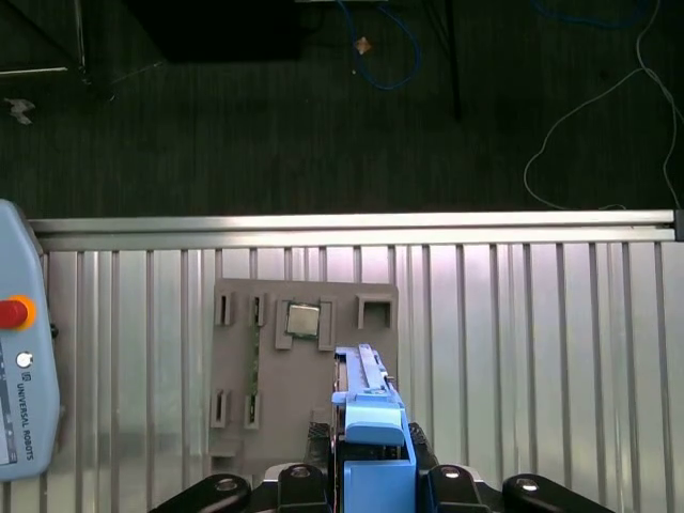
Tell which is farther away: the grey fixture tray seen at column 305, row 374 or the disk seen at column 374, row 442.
The grey fixture tray
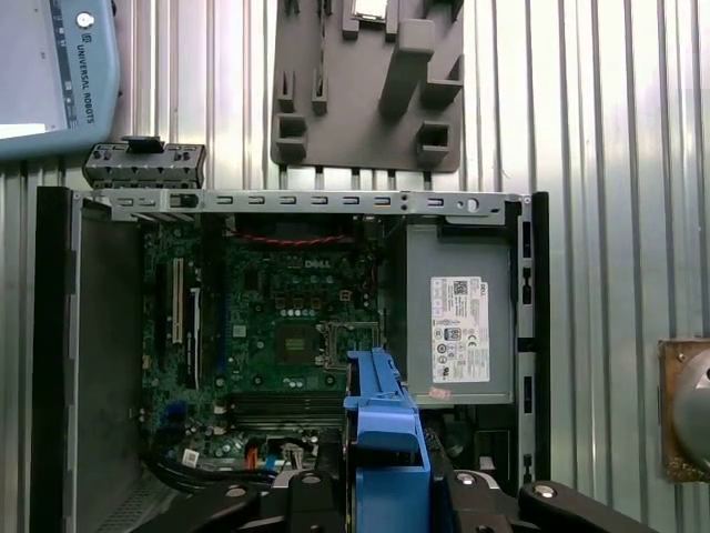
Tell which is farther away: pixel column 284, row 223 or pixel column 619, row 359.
Pixel column 619, row 359
